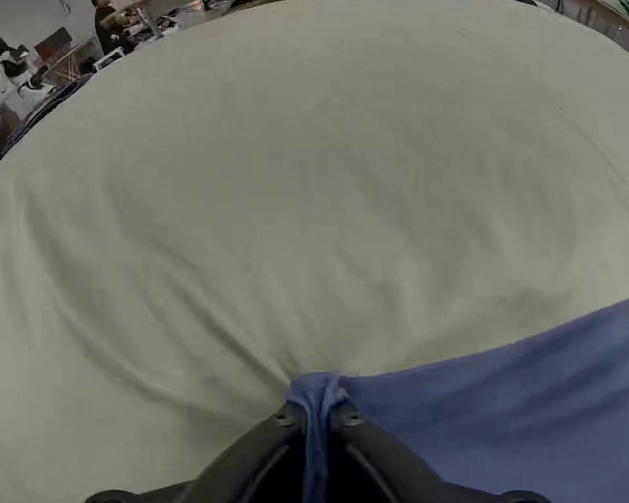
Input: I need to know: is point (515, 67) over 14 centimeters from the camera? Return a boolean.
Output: true
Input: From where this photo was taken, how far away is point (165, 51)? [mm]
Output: around 378 millimeters
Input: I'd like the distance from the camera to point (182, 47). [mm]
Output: around 367 millimeters
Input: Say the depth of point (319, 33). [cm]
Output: around 33.6 centimeters
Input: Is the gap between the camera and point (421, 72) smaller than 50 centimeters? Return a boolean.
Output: true
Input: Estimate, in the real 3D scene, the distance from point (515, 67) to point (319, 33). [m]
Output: around 0.324 meters
